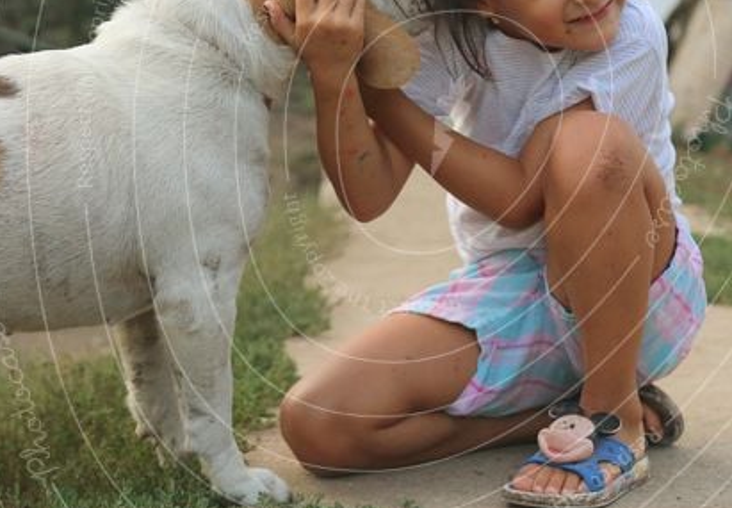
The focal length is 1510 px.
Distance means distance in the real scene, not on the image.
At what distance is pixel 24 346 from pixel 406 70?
188cm

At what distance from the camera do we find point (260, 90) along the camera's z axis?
296 centimetres

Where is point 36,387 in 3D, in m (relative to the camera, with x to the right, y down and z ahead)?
(-0.81, 0.33, 3.81)

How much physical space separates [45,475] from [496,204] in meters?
1.10

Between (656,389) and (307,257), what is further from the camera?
(307,257)

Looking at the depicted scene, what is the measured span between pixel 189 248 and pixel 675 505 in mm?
1123

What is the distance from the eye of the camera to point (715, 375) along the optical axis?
13.4ft

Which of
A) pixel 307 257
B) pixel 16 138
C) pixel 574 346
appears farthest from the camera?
pixel 307 257

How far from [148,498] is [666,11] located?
6.31m

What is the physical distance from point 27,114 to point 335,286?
7.00ft

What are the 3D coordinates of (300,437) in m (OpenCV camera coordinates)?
(-0.14, 0.40, 3.30)

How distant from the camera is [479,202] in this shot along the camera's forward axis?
325cm

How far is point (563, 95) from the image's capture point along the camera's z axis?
3.17 metres

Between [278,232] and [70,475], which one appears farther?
[278,232]

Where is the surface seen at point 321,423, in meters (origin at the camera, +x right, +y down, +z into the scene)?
(-0.09, 0.36, 3.27)

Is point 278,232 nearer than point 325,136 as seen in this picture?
No

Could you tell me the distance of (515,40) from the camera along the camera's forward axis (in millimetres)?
3202

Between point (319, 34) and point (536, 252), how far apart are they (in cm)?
83

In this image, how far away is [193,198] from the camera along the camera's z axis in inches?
113

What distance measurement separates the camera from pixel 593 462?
3.14m

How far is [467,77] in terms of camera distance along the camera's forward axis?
10.8 feet

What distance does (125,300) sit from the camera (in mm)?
3020

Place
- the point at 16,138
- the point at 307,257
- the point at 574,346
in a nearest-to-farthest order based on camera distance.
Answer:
the point at 16,138 → the point at 574,346 → the point at 307,257
